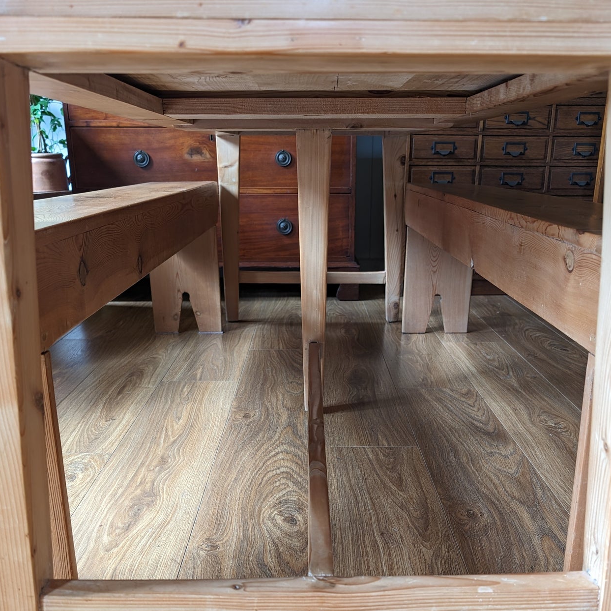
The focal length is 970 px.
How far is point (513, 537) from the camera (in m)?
1.458
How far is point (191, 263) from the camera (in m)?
2.396
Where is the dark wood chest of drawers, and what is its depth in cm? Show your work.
Location: (198, 160)
Endpoints: (66, 129), (352, 222)
Apparent size = √((352 − 66)² + (222 − 129)²) = 301 px
Real size ≈ 83.0 cm
Depth = focal length × real size ÷ apparent size = 970 × 83.0 ÷ 301 = 267.5 cm
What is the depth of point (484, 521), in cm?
149.7
